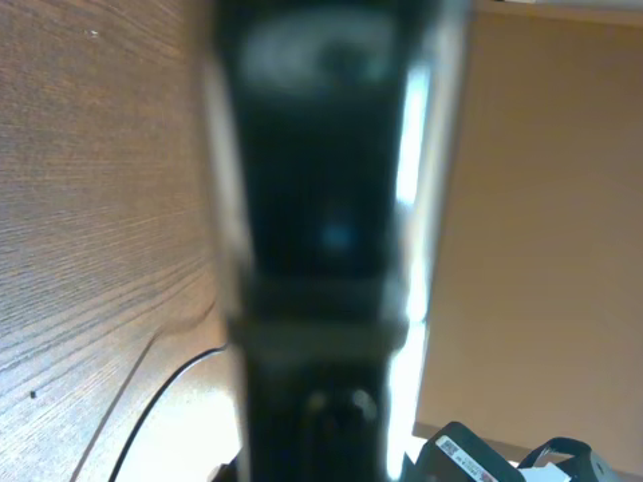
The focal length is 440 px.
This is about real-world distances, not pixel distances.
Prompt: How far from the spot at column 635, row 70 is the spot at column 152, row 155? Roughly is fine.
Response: 0.84 meters

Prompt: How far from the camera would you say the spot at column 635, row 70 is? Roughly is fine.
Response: 0.74 meters

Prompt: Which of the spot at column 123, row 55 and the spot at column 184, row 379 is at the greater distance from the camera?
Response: The spot at column 184, row 379

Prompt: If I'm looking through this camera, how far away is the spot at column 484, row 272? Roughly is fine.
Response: 0.83 meters

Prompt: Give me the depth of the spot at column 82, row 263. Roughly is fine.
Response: 0.23 meters

